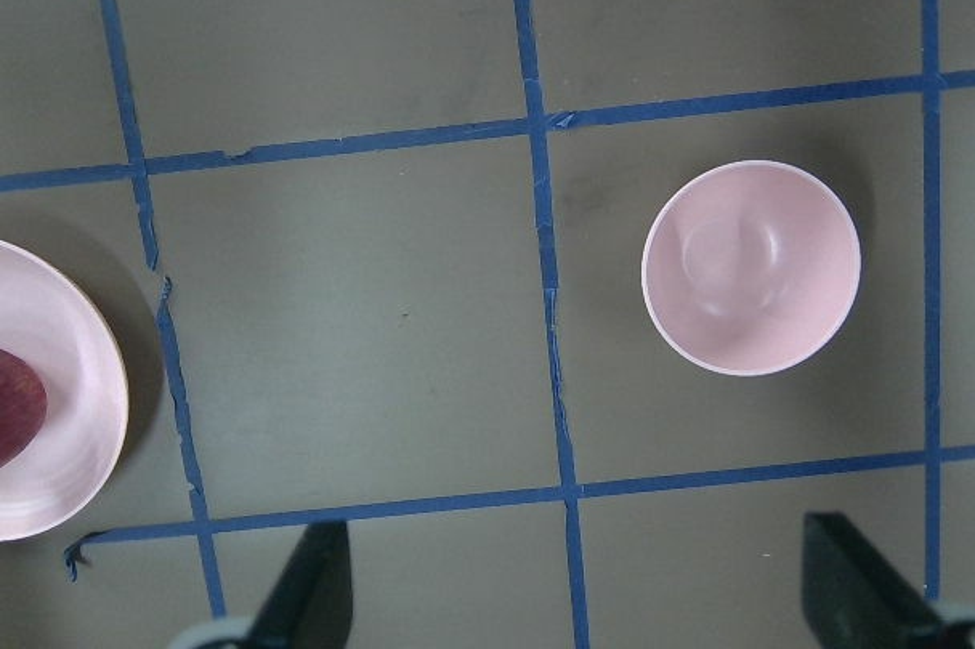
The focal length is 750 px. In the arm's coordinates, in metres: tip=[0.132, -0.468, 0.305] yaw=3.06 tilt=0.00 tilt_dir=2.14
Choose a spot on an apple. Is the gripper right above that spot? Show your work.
Apple: at (23, 396)
Going straight down, the gripper lands at: (539, 308)
Error right in the image ≈ -0.307 m
Error up in the image ≈ -0.041 m
Image right, in the arm's axes = (cos(yaw), sin(yaw)) = (cos(3.06), sin(3.06)) = (-0.997, 0.082)
Image up, in the arm's axes = (-sin(yaw), cos(yaw)) = (-0.082, -0.997)
Move = error right · image right + error up · image up = -0.307 · (-0.997, 0.082) + (-0.041) · (-0.082, -0.997) = (0.309, 0.016) m
Target = tip + move = (0.132, -0.468) + (0.309, 0.016) = (0.441, -0.452) m
Length of the move = √(0.309² + 0.016²) = 0.309 m
Lined up (within 0.02 m)? 0.309 ≥ 0.02, so no
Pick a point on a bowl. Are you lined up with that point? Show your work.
Bowl: at (749, 260)
Going straight down, the gripper lands at: (539, 308)
Error right in the image ≈ 0.127 m
Error up in the image ≈ 0.027 m
Image right, in the arm's axes = (cos(yaw), sin(yaw)) = (cos(3.06), sin(3.06)) = (-0.997, 0.082)
Image up, in the arm's axes = (-sin(yaw), cos(yaw)) = (-0.082, -0.997)
Move = error right · image right + error up · image up = 0.127 · (-0.997, 0.082) + 0.027 · (-0.082, -0.997) = (-0.129, -0.017) m
Target = tip + move = (0.132, -0.468) + (-0.129, -0.017) = (0.003, -0.485) m
Length of the move = √((-0.129)² + (-0.017)²) = 0.130 m
Lined up (within 0.02 m)? 0.130 ≥ 0.02, so no
